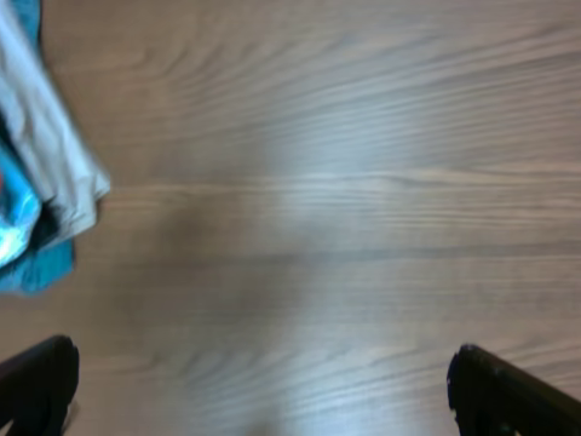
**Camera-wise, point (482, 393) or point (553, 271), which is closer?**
In the depth comparison of point (482, 393) and point (553, 271), the closer one is point (482, 393).

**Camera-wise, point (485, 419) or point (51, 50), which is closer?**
In the depth comparison of point (485, 419) and point (51, 50), the closer one is point (485, 419).

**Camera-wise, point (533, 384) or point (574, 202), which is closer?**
In the depth comparison of point (533, 384) and point (574, 202), the closer one is point (533, 384).

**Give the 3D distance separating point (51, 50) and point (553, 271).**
A string stretched from point (51, 50) to point (553, 271) would measure 50.5 cm.

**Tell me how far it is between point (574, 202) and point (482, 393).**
The 3D distance between point (574, 202) and point (482, 393) comes to 36.6 cm.

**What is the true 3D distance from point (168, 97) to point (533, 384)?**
A string stretched from point (168, 97) to point (533, 384) would measure 34.6 cm.

